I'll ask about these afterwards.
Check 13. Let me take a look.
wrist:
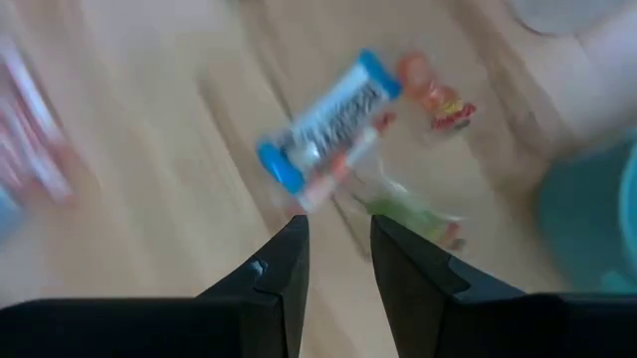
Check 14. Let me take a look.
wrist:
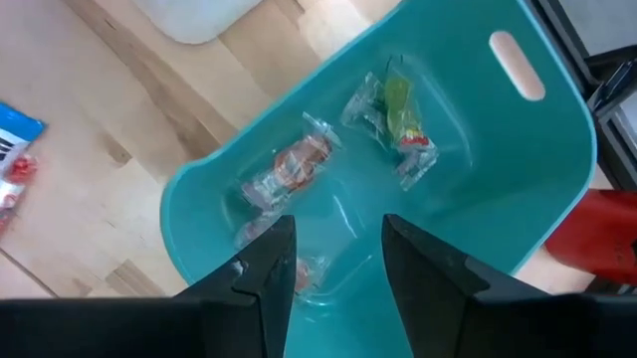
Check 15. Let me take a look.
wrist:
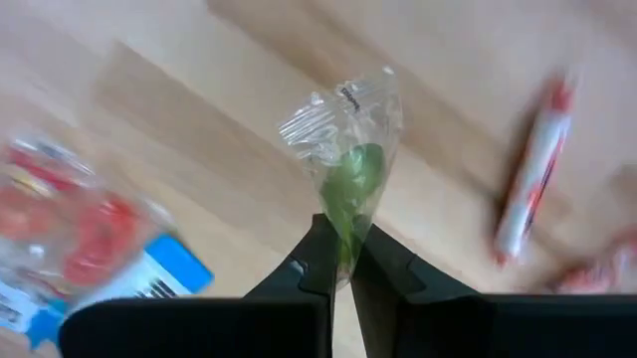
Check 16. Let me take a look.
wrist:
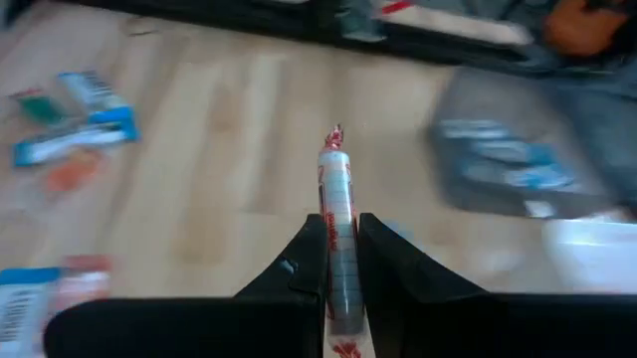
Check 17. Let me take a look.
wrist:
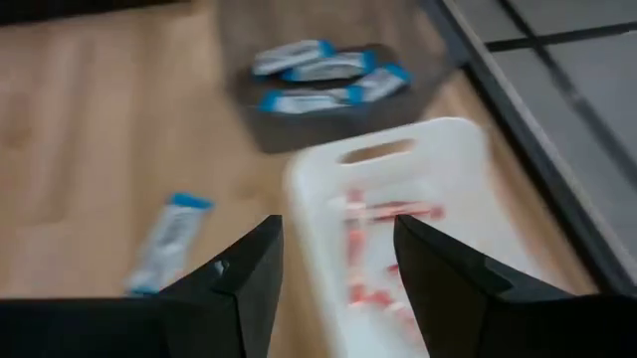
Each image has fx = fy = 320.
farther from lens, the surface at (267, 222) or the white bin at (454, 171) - The white bin at (454, 171).
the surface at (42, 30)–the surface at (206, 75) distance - 22.5 centimeters.
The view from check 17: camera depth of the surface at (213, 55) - 36.9 centimeters.
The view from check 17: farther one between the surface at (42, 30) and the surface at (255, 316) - The surface at (42, 30).
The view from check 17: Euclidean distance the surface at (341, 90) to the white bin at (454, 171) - 13.6 centimeters.
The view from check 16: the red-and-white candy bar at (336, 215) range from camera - 10.9 centimeters.
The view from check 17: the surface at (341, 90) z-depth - 32.3 centimeters.
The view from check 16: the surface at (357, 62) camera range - 44.3 centimeters.
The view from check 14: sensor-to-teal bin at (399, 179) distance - 23.0 centimeters.
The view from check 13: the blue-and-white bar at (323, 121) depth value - 19.0 centimeters.
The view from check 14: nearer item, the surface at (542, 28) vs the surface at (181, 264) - The surface at (181, 264).
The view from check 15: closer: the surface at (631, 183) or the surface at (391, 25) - The surface at (391, 25).
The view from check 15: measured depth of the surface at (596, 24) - 12.2 centimeters.
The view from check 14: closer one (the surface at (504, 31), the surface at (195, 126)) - The surface at (504, 31).
